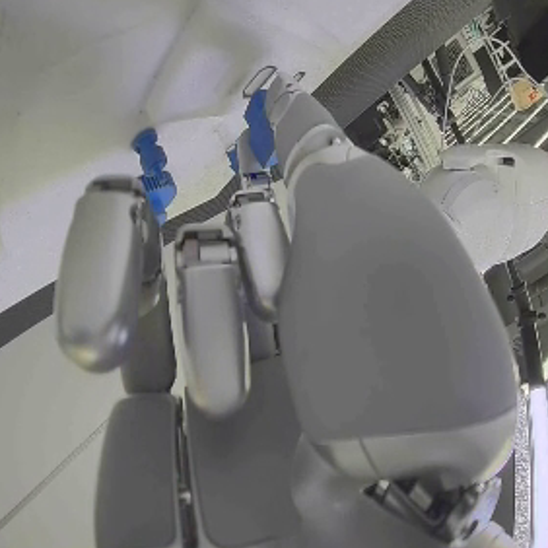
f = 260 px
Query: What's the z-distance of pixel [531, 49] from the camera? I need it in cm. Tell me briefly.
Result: Pixel [531, 49] appears at a camera distance of 129.4 centimetres.
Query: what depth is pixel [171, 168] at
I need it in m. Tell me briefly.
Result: The distance between the lens and pixel [171, 168] is 0.180 metres.
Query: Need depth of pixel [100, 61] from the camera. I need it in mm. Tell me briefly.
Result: The estimated depth of pixel [100, 61] from the camera is 66 millimetres.
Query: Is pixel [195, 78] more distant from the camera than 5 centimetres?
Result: Yes.
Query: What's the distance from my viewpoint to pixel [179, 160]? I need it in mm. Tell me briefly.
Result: From the viewpoint of this photo, pixel [179, 160] is 177 millimetres away.
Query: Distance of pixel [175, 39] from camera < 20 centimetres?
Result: Yes.
